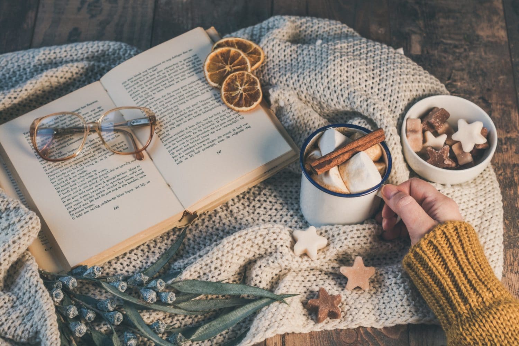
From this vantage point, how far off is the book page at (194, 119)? The z-distance from the camera to the book page at (194, 119) is 772 mm.
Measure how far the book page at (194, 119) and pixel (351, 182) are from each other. distance from the book page at (194, 119) to pixel (351, 182) is roughly 199 mm
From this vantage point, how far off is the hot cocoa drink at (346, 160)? From where the picture was taken, the hot cocoa drink at (346, 160) is about 675 mm away.
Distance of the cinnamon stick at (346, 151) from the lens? From the lens, the cinnamon stick at (346, 151) is about 674 mm away.
